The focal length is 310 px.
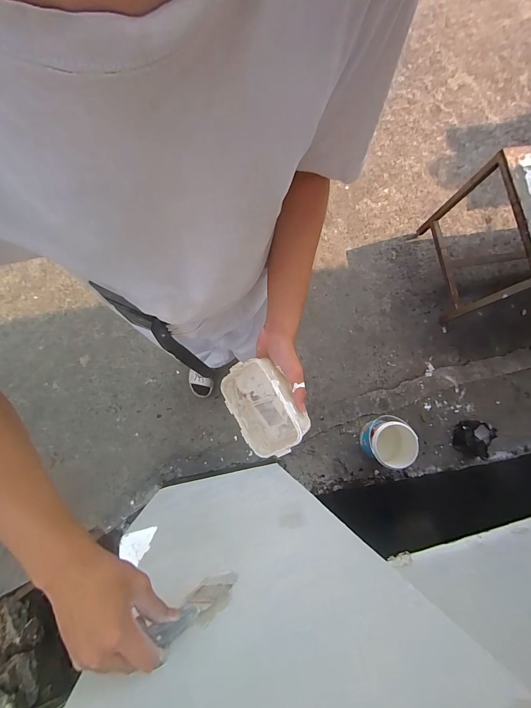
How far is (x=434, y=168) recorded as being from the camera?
5.522 ft

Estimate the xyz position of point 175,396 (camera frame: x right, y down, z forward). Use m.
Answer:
(-0.429, 0.204, 1.462)

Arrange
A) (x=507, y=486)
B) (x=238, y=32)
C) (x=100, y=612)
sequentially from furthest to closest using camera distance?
(x=507, y=486)
(x=100, y=612)
(x=238, y=32)

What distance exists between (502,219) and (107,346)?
2167mm

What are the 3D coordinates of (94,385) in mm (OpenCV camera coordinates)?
(-812, 149, 1458)

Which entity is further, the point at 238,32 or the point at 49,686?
the point at 49,686

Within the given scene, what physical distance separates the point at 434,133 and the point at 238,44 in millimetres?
2103

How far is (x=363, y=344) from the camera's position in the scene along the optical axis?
1.53m

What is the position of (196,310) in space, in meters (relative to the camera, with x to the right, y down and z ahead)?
(-0.087, -0.055, 0.387)

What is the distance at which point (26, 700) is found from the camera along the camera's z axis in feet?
4.66

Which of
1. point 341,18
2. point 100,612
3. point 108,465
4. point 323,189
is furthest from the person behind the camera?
point 108,465

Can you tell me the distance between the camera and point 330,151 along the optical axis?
0.34 meters

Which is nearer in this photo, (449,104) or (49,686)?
(49,686)

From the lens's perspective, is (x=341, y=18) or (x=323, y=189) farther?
(x=323, y=189)

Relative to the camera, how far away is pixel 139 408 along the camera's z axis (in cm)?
145.0

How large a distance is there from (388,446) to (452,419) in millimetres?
411

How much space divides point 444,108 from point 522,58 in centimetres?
65.1

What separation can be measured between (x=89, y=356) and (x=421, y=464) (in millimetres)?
1658

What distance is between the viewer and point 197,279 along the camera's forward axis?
12.94 inches

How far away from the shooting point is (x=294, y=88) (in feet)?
0.66

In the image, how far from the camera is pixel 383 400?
4.792 ft

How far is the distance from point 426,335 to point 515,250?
649mm

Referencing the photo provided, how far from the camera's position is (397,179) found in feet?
5.52
